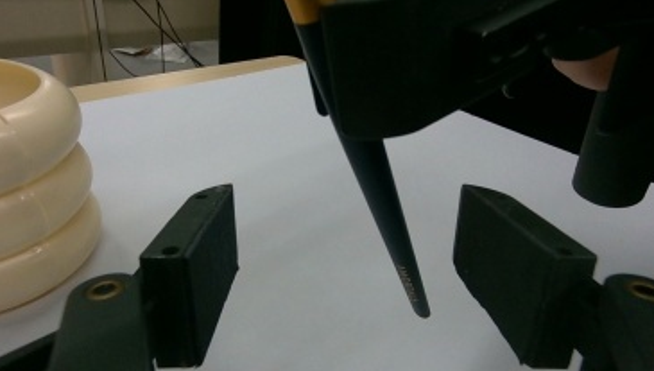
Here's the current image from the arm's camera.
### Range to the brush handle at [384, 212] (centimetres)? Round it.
Approximately 9 centimetres

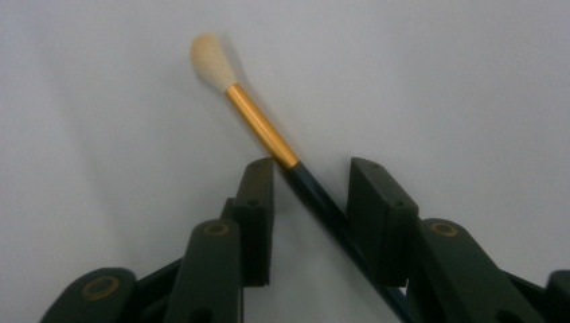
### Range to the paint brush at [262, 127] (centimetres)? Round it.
Approximately 11 centimetres

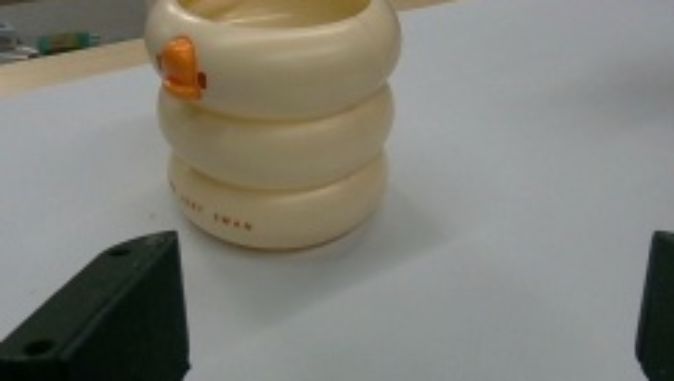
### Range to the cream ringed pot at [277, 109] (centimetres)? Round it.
Approximately 22 centimetres

